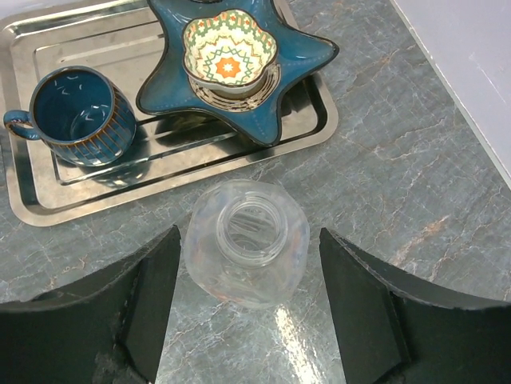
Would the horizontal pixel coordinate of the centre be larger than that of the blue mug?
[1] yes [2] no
[1] yes

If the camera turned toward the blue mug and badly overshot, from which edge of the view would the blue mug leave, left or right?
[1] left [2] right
[2] right

